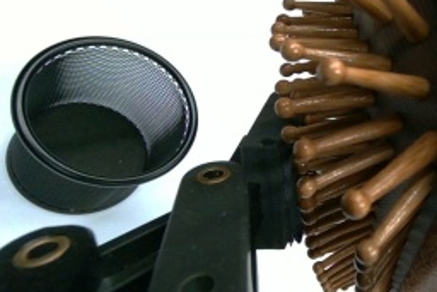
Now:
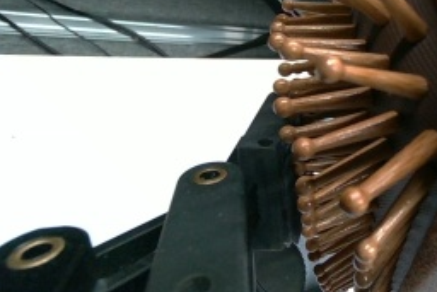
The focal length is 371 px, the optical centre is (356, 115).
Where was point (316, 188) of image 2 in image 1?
moved
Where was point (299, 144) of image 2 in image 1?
moved
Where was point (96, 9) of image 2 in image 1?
out of view
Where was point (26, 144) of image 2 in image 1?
out of view
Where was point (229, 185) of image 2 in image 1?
on the gripper
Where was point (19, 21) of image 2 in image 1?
out of view
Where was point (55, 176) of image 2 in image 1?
out of view
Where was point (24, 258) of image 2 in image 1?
on the gripper
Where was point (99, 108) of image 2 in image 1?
out of view
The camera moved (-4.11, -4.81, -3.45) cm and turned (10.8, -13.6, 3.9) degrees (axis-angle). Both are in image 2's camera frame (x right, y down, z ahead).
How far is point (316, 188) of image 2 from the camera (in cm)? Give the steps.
Match in image 1: it moved, so can't triangulate
Estimated depth: about 8.1 cm
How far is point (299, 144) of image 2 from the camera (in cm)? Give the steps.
Match in image 1: it moved, so can't triangulate
Estimated depth: about 7.6 cm
